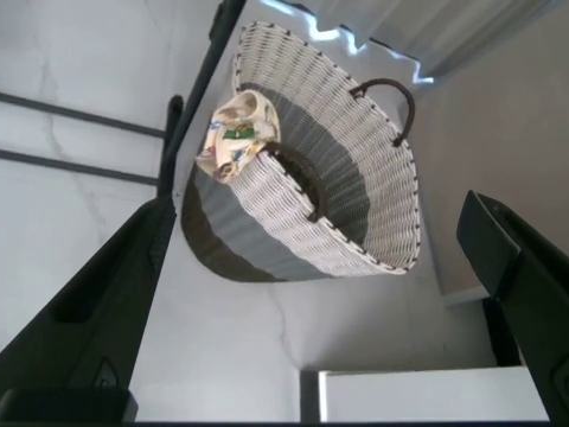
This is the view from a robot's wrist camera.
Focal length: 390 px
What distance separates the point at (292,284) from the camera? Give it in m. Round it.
1.05
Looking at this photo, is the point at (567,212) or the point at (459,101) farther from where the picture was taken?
point at (459,101)
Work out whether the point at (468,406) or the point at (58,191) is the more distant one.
point at (58,191)
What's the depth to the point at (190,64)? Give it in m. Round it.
1.16
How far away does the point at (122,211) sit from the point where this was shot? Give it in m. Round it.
0.92
